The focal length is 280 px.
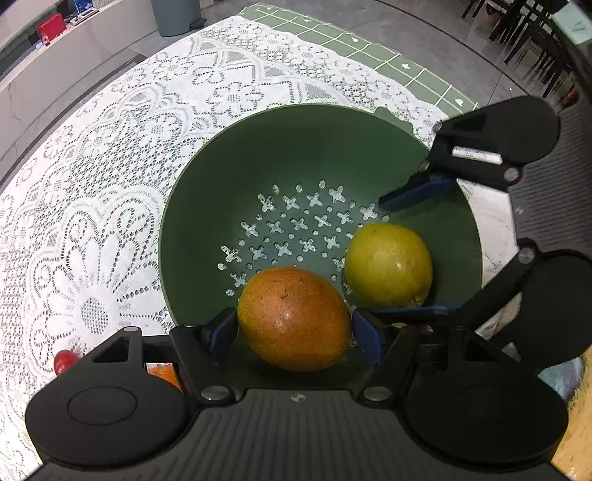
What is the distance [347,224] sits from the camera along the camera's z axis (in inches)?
9.36

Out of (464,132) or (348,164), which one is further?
(348,164)

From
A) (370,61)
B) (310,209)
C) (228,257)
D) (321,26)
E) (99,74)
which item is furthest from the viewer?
(99,74)

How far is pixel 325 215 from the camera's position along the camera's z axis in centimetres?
24.1

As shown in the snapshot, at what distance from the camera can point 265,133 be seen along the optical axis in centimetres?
18.4

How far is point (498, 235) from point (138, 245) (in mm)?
367

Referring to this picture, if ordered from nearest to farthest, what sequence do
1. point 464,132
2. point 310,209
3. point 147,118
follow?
point 464,132
point 310,209
point 147,118

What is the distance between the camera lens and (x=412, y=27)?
121.9 centimetres

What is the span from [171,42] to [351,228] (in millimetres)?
1445

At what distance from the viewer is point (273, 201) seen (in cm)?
23.6

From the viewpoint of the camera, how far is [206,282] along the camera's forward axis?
0.580 feet

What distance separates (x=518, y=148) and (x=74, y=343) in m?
0.355

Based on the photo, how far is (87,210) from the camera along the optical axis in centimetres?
22.7

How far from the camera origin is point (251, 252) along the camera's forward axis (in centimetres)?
22.4

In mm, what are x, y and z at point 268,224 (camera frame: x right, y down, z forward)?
(-25, -19, 234)

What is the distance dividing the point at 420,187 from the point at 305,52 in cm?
31.2

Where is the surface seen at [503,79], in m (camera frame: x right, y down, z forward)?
(1.336, -1.082, 1.155)

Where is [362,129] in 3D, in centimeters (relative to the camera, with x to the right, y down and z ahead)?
(4.9, -8.8, 19.1)

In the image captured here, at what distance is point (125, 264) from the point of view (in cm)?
21.2

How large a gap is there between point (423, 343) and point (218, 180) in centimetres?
15.7

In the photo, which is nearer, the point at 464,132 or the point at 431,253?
the point at 464,132

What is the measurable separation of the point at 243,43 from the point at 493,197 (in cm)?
40.9

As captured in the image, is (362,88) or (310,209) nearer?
(310,209)
